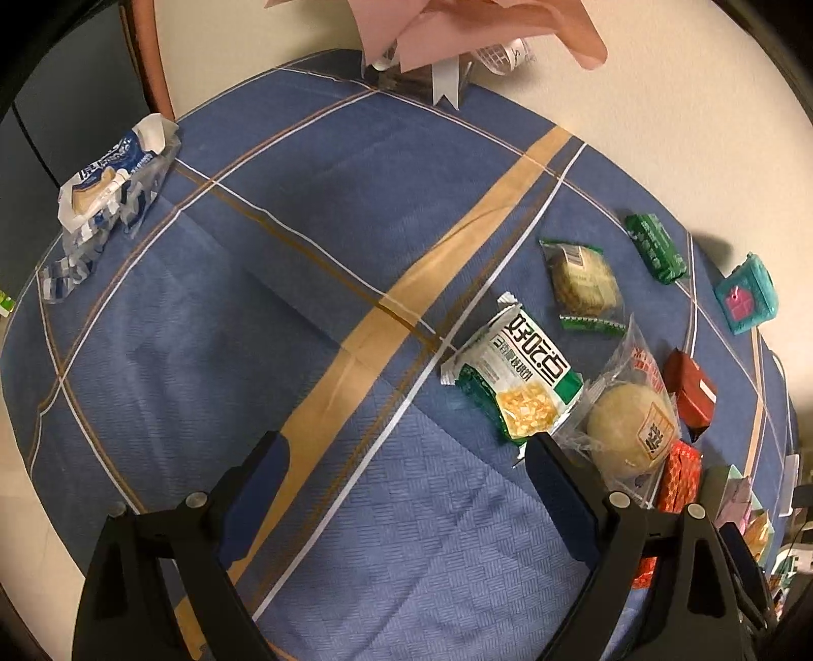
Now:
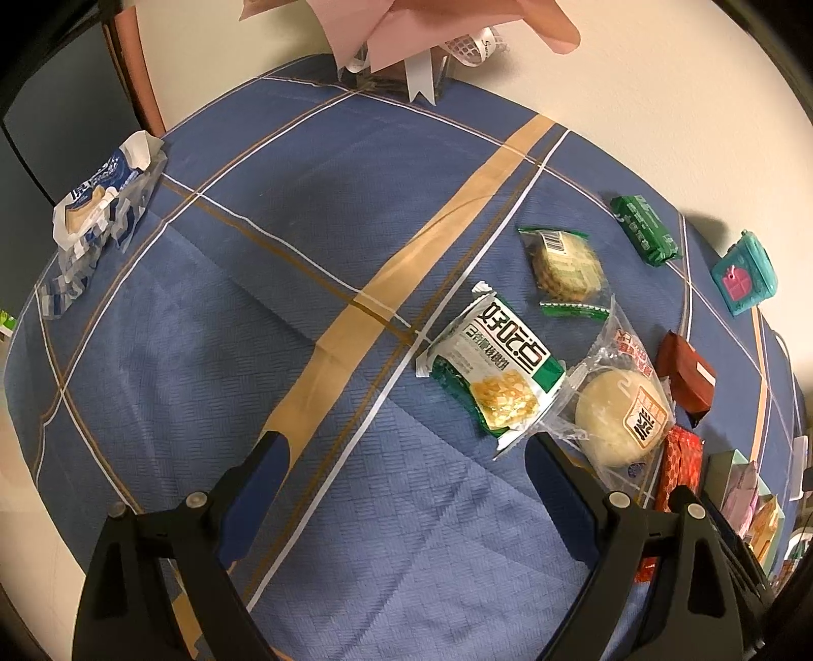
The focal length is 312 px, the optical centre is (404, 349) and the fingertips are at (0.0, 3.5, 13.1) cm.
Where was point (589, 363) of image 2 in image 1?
[607, 378]
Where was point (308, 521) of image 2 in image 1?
[327, 525]
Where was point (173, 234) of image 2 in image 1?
[187, 222]
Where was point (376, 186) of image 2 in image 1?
[397, 189]
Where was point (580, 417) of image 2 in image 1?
[595, 429]
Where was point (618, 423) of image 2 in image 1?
[631, 436]
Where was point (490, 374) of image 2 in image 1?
[514, 384]
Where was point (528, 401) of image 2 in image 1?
[549, 412]
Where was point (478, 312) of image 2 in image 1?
[505, 323]
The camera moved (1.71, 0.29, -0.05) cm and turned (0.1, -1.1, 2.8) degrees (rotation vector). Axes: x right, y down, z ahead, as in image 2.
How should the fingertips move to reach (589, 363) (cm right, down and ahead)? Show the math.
Match in image 1: (607, 378)
Lens distortion: too large to triangulate
Estimated depth ~ 13.7 cm
Right of the camera ~ 9.2 cm
Down from the camera ~ 0.7 cm
From the fingertips = (right, down, depth) - fingertips = (9.2, 0.7, 13.7) - (0.0, 3.5, 13.1) = (9.2, -2.8, 0.6) cm
Would closing now pinch that exact spot? no
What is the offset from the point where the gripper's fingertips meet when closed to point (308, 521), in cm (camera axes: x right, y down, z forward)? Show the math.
Match in image 1: (327, 525)
Lens distortion: too large to triangulate
Estimated depth ~ 14.1 cm
Right of the camera ~ -5.1 cm
Down from the camera ~ 9.1 cm
From the fingertips = (right, down, depth) - fingertips = (-5.1, 9.1, 14.1) - (0.0, 3.5, 13.1) = (-5.1, 5.6, 1.0) cm
Would closing now pinch that exact spot? no
